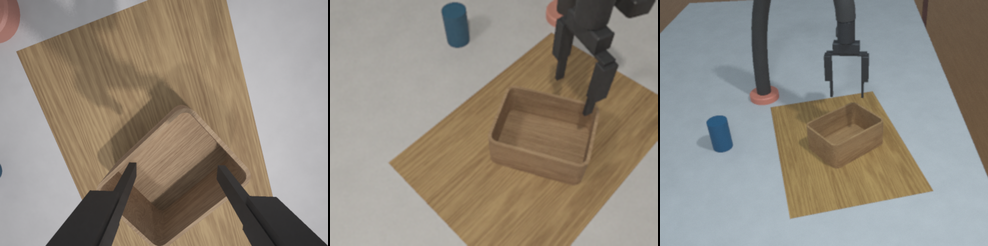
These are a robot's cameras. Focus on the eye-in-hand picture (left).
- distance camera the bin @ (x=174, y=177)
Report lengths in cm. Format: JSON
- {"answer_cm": 26.6}
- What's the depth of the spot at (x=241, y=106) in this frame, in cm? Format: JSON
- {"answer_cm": 24.5}
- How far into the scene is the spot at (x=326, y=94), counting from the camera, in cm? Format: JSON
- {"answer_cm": 23.8}
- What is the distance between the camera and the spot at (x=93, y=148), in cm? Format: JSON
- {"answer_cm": 26.6}
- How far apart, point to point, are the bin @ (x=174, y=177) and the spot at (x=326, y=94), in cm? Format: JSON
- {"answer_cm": 26.4}
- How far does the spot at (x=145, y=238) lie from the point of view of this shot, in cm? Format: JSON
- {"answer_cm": 21.0}
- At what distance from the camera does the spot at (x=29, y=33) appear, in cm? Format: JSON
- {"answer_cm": 23.9}
